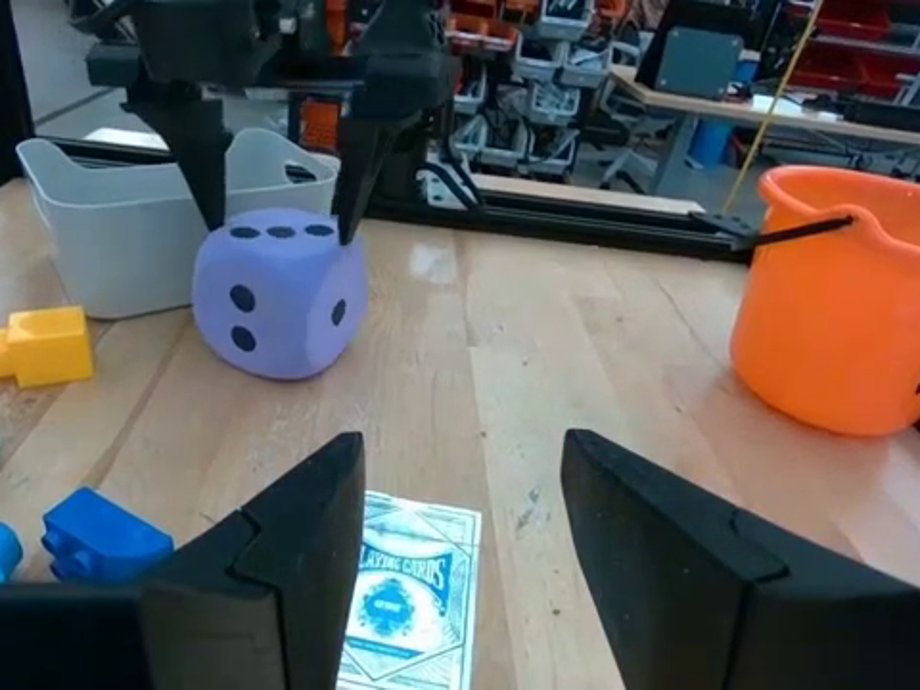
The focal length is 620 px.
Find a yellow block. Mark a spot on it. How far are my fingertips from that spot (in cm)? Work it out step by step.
Where the fingertips would meet: pixel (461, 454), depth ≈ 10.9 cm
Yellow block: pixel (37, 345), depth ≈ 32.9 cm
Ahead = object depth − fingertip depth = 32.9 − 10.9 = 22.0 cm
Right of the fingertips ≈ -20.5 cm
Down from the fingertips ≈ -2.0 cm
Straight-line distance = √(ahead² + right² + down²) = √(22.0² + (-20.5)² + (-2.0)²) = 30.1 cm
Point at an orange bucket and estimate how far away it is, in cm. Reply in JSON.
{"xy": [869, 288], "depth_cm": 32.6}
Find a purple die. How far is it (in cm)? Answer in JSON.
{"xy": [280, 296], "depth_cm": 33.7}
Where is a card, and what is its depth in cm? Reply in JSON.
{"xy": [403, 583], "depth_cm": 24.3}
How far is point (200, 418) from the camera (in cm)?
33.6
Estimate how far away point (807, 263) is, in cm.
34.9
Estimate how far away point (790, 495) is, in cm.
34.0
